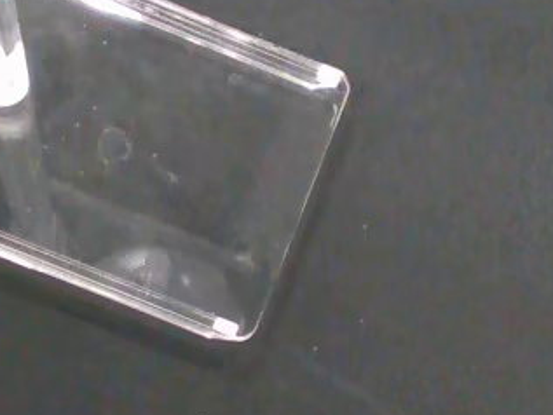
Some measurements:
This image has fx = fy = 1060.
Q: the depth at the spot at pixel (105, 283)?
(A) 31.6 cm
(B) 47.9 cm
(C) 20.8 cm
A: A
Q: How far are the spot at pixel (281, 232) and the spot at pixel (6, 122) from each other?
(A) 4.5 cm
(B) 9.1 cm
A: B
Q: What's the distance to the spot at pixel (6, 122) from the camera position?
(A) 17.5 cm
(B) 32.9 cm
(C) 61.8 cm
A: B
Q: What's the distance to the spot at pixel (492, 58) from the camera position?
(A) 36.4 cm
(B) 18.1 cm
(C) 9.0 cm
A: A
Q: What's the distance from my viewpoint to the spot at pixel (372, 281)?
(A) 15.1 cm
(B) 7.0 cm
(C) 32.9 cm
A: C
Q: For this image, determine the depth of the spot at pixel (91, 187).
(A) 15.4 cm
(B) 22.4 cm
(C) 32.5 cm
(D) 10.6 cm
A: C
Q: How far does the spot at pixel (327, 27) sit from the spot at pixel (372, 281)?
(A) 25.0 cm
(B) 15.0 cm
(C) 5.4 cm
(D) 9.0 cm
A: D
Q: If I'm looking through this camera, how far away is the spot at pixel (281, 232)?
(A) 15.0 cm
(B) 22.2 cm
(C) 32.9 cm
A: C
